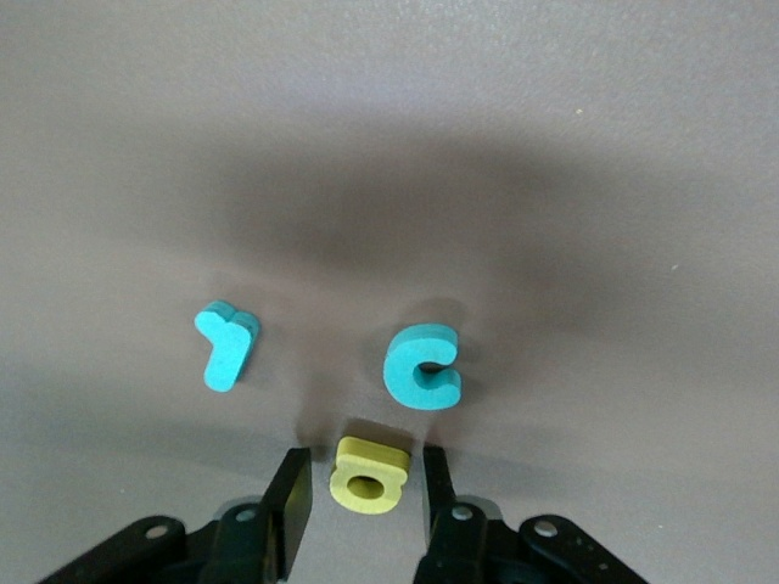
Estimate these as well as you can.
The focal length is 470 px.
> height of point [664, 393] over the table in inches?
Its height is 0.0 inches.
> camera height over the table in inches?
It's 4.6 inches up.
